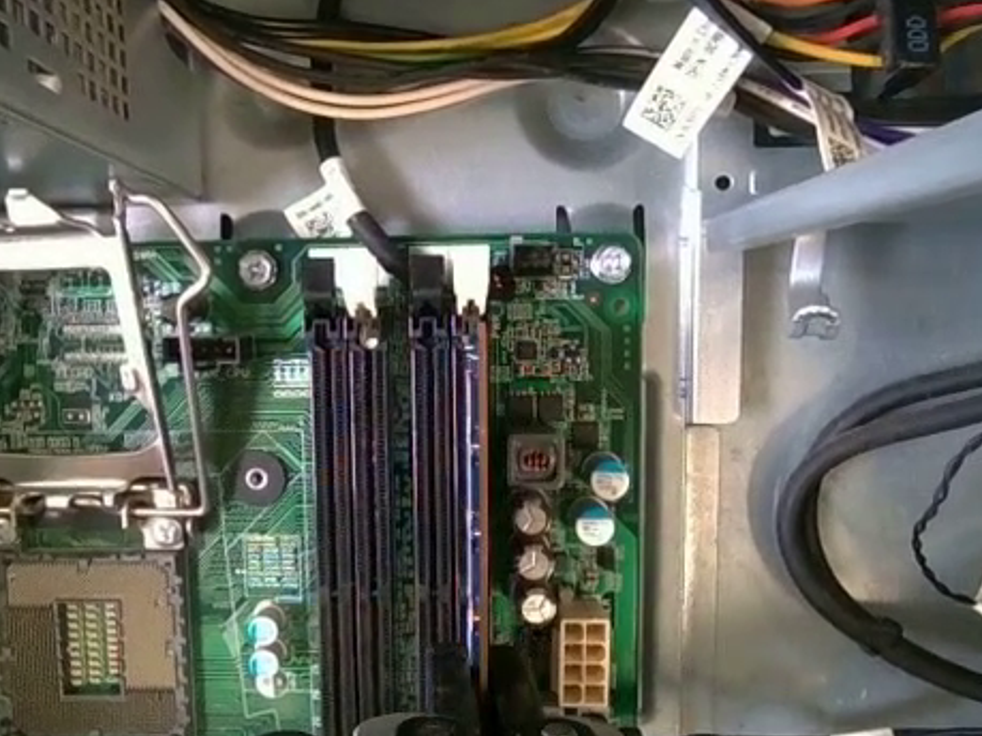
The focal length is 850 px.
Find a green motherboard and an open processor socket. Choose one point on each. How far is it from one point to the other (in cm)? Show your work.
Green motherboard: pixel (580, 379), depth: about 17.5 cm
Open processor socket: pixel (86, 634), depth: about 18.3 cm
Difference across the image: about 11.9 cm
Depth difference = 18.3 - 17.5 = 0.8 cm
Total distance = sqrt(difference across the image^2 + depth difference^2) = sqrt(11.9^2 + 0.8^2) = 11.9 cm
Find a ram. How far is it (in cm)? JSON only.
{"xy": [478, 508], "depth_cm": 15.9}
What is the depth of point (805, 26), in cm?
14.3
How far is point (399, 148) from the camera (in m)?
0.180
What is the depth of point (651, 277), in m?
0.181
